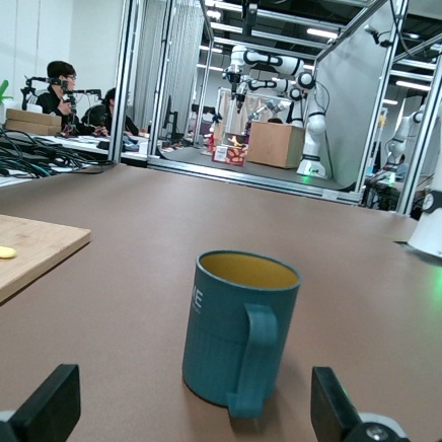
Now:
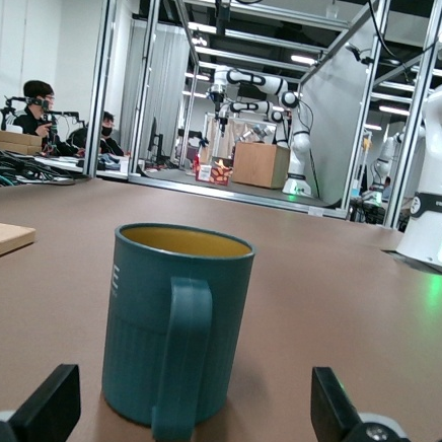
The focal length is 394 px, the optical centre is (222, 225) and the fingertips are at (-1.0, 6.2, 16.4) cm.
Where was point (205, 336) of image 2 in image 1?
[273, 349]
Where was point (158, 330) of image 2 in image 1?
[233, 341]
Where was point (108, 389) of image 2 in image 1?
[189, 378]
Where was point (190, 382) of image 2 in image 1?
[260, 379]
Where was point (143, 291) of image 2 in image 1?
[222, 312]
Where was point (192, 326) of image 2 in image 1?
[264, 343]
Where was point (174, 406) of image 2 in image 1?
[249, 394]
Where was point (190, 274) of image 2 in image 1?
[258, 301]
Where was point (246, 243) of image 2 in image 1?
[292, 269]
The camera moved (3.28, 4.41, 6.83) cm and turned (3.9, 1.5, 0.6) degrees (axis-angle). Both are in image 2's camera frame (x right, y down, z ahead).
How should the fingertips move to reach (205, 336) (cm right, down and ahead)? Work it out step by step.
In image 1: (273, 349)
Lens distortion: small
Corrected for the turn = (273, 349) rotated by (-3.9, -1.5, -0.6) degrees = (265, 378)
Shift in x = 265 − 205 = 60 px
Pixels from centre = 265 − 222 = 43 px
Depth = (focal length × move right − pixels from centre × move ahead) ÷ shift = (394 × 3.28 − 43 × 6.83) ÷ 60 = (1292.32 − 293.69) ÷ 60 = 998.63 ÷ 60 = 16.6 cm
Right of the camera = (x − centre x) × depth ÷ focal length = (205 − 222) × 16.6 ÷ 394 = -0.7 cm
Down from the camera = (y − centre y) × depth ÷ focal length = (336 − 225) × 16.6 ÷ 394 = 4.7 cm
Offset = (right, down, depth) − fingertips = (-0.7, 4.7, 16.6) − (-1.0, 6.2, 16.4) = (0.3, -1.5, 0.2) cm
Would closing now pinch that exact spot? maybe
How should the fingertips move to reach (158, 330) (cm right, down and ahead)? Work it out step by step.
In image 1: (233, 341)
Lens distortion: small
Corrected for the turn = (233, 341) rotated by (-3.9, -1.5, -0.6) degrees = (224, 371)
Shift in x = 224 − 158 = 66 px
Pixels from centre = 224 − 222 = 2 px
Depth = (focal length × move right − pixels from centre × move ahead) ÷ shift = (394 × 3.28 − 2 × 6.83) ÷ 66 = (1292.32 − 13.66) ÷ 66 = 1278.66 ÷ 66 = 19.4 cm
Right of the camera = (x − centre x) × depth ÷ focal length = (158 − 222) × 19.4 ÷ 394 = -3.2 cm
Down from the camera = (y − centre y) × depth ÷ focal length = (330 − 225) × 19.4 ÷ 394 = 5.2 cm
Offset = (right, down, depth) − fingertips = (-3.2, 5.2, 19.4) − (-1.0, 6.2, 16.4) = (-2.2, -1.0, 3.0) cm
Would closing now pinch that exact spot? no
